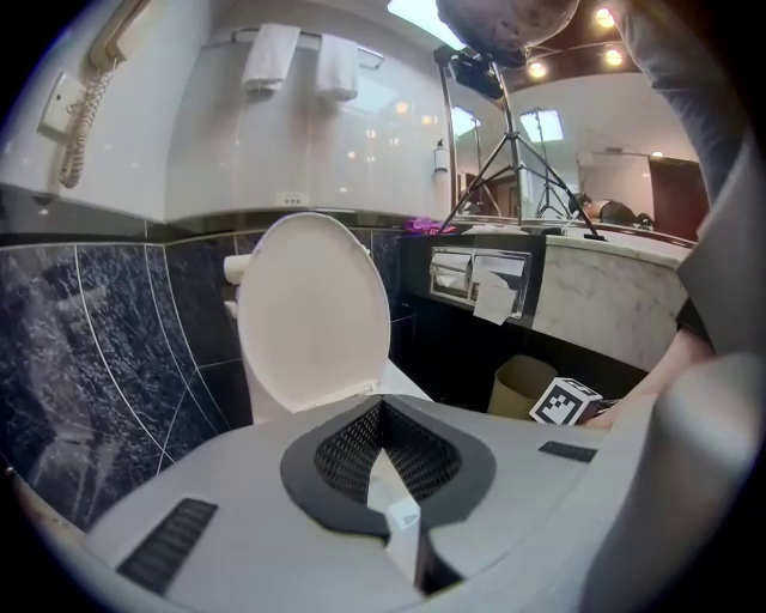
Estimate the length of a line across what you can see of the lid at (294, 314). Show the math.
True span ≈ 34.9 cm
Edges: (238, 327), (386, 294)
Apparent span = √((386 - 238)² + (327 - 294)²) = 152 px
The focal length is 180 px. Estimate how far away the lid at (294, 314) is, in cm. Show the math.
Distance from the camera = focal length · true span / apparent span = 180 · 34.9 / 152 = 41.3 cm
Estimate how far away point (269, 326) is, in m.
0.344
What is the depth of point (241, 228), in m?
0.436
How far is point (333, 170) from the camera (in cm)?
52.5
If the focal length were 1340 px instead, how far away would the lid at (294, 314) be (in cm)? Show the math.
Distance from the camera = focal length · true span / apparent span = 1340 · 34.9 / 152 = 307.7 cm
